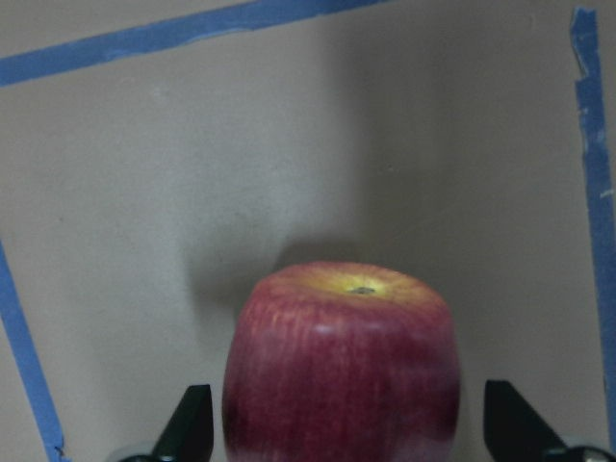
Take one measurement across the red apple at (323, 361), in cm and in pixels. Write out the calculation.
Physical size ≈ 7.4 cm
Endpoints: (227, 361), (457, 361)
Size in the image = 457 − 227 = 230 px
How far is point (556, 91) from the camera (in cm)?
16.7
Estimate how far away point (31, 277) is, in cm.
17.8
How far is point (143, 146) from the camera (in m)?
0.170
